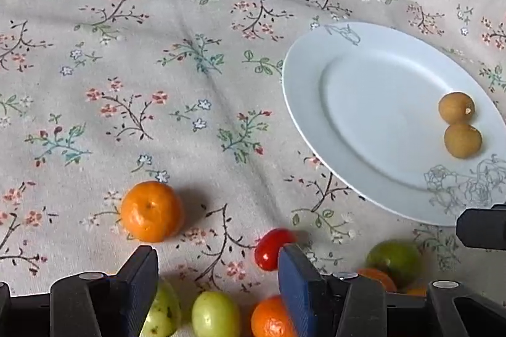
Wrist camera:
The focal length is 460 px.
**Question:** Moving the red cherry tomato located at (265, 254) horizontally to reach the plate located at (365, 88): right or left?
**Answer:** Right.

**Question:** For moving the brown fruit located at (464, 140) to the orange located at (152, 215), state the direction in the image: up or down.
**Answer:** Down.

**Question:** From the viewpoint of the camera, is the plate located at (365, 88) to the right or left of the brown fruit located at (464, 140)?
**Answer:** Left.

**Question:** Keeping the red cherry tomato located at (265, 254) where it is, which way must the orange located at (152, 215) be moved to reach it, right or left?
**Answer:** Right.

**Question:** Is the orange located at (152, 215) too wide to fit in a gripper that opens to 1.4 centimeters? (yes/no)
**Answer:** Yes.

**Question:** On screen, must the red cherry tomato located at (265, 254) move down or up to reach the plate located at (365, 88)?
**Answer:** Up.

